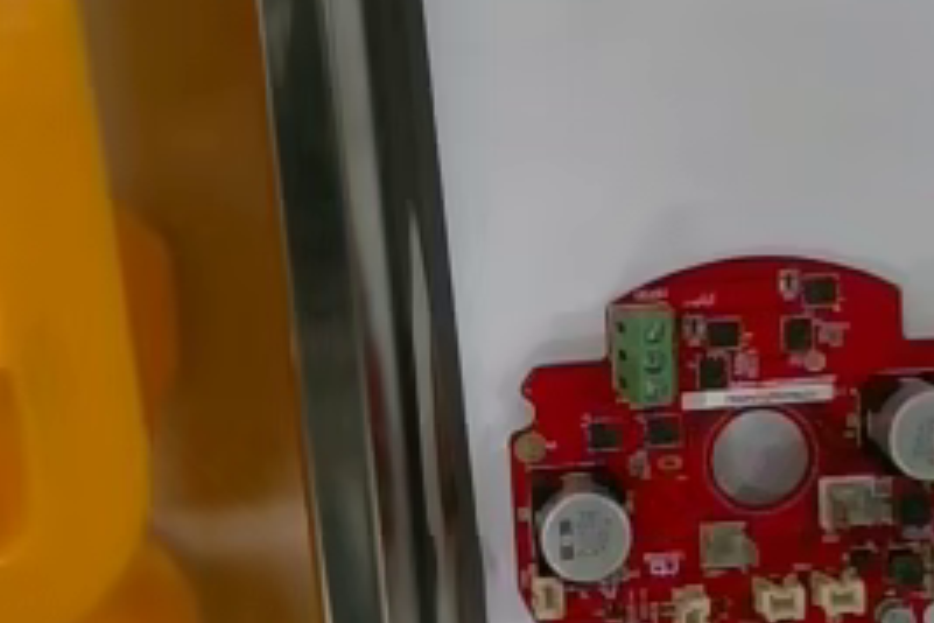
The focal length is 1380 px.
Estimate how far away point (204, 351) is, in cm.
25.0
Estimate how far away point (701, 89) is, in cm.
24.1
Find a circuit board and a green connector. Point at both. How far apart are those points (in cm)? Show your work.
Circuit board: at (739, 495), depth ~ 25.4 cm
Green connector: at (641, 348), depth ~ 24.9 cm
Offset across the image ~ 3.3 cm
Depth offset = 25.4 - 24.9 = 0.5 cm
Total distance = sqrt(offset across the image**2 + depth offset**2) = sqrt(3.3**2 + 0.5**2) = 3.3 cm
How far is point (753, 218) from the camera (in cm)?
24.8
